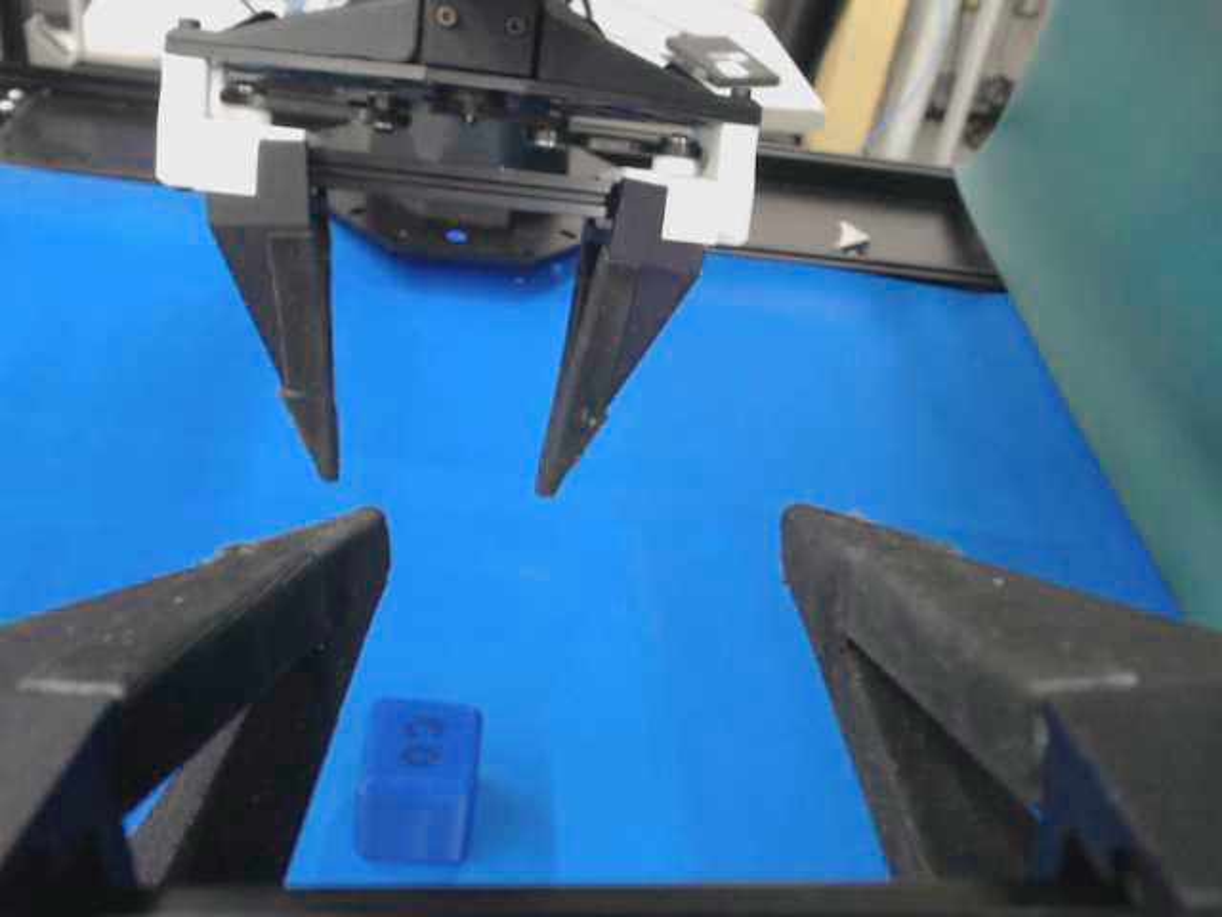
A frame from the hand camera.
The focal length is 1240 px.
> Sanity check: how long is the block at (419, 776) really?
A) 2.1 inches B) 3.8 inches
A)
> 0.9 inches wide hole, the block at (419, 776) pass or not
A) Yes B) No
B)
> I want to know how far the block at (419, 776) is from the camera.
A) 30.6 inches B) 119.0 inches C) 15.5 inches D) 60.4 inches
C)
> How far off is the black rail at (898, 190) from whoever took this picture?
A) 7.9 inches B) 17.2 inches C) 3.7 inches D) 37.1 inches
D)
